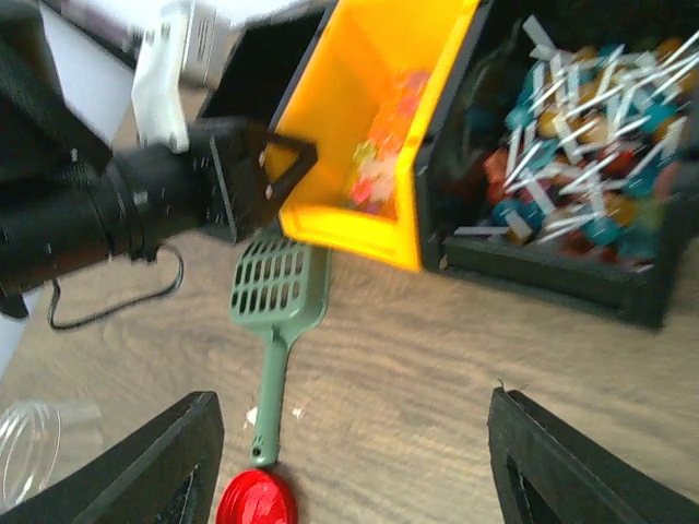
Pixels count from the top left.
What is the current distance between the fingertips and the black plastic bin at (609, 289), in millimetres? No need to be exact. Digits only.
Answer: 147
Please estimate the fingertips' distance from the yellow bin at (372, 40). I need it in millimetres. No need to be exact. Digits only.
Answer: 316
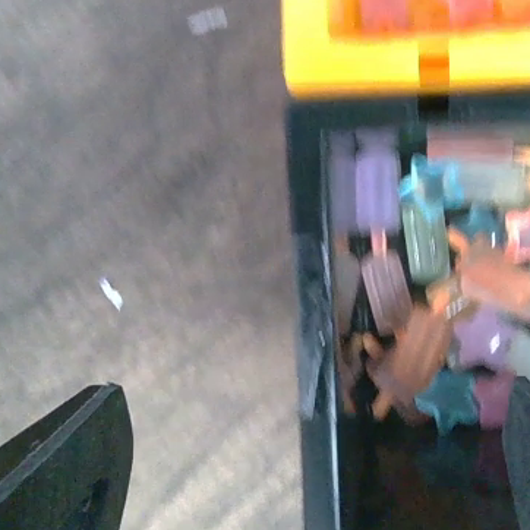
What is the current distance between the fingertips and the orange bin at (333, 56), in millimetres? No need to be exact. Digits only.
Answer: 80
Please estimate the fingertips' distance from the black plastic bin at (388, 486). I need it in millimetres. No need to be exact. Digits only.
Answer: 96
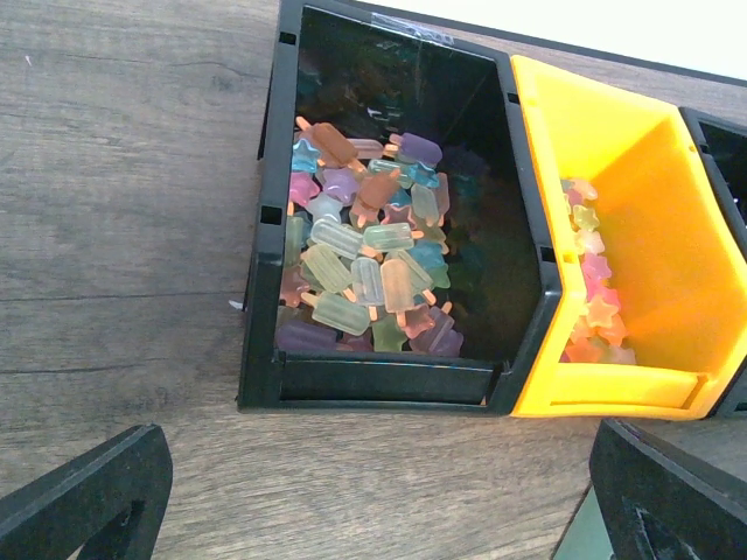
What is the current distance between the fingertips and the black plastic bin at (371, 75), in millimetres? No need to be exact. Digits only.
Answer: 198
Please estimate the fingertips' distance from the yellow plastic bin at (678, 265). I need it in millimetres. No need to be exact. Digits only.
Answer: 235
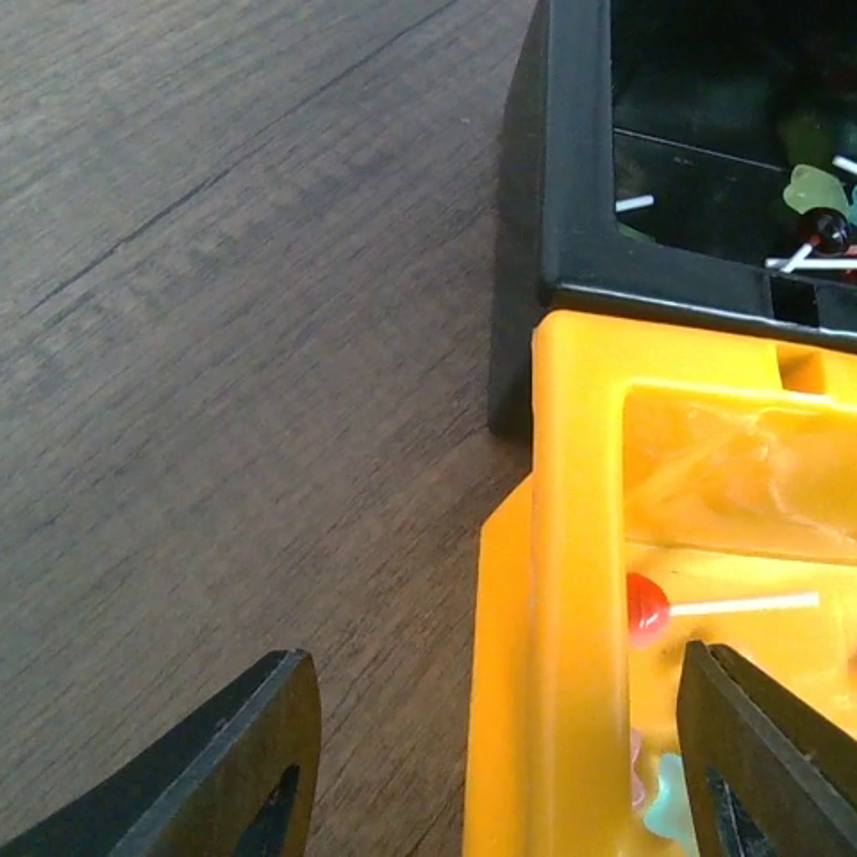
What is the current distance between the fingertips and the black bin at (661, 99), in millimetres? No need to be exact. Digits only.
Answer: 168
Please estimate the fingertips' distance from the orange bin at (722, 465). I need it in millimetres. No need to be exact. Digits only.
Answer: 49
